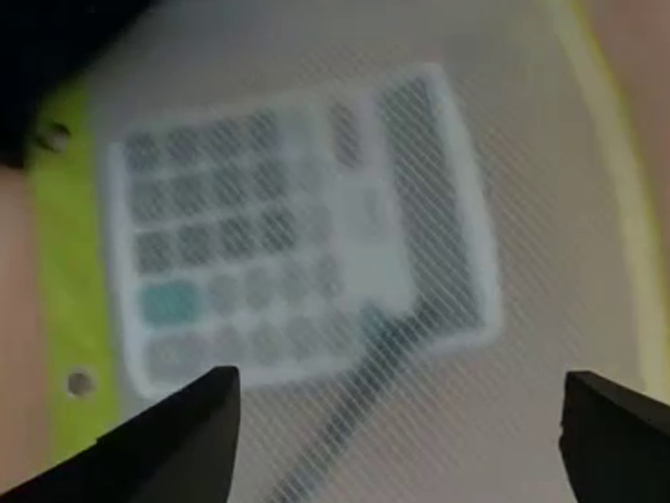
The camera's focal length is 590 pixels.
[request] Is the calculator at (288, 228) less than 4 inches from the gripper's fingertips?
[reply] no
